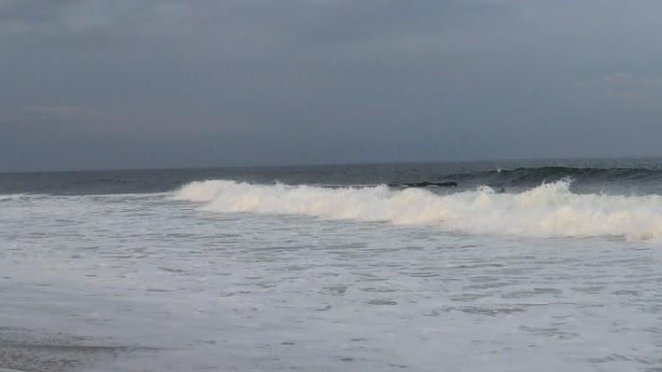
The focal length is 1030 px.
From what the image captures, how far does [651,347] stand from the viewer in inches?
330

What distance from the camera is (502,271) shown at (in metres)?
15.1

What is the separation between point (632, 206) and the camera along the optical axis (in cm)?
2329

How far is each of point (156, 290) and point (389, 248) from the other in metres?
7.41

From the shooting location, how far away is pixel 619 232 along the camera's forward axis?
71.3 ft

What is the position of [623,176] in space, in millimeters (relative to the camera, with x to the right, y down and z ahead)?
(15342, -513, 52572)

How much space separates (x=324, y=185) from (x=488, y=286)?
6441 cm

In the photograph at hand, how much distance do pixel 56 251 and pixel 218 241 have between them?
146 inches

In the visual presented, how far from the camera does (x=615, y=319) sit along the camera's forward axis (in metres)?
9.99

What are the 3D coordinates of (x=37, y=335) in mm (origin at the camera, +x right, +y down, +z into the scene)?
(-2594, 1338, 9644)

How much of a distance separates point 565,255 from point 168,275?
264 inches

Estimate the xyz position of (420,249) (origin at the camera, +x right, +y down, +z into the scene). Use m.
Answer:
(1.76, 1.23, 19.91)

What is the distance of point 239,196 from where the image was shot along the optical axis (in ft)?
142

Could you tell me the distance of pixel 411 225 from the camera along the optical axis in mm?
28142

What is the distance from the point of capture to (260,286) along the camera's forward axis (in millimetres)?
13793

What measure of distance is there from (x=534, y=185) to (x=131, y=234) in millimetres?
34314

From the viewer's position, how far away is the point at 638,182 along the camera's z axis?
48292 millimetres
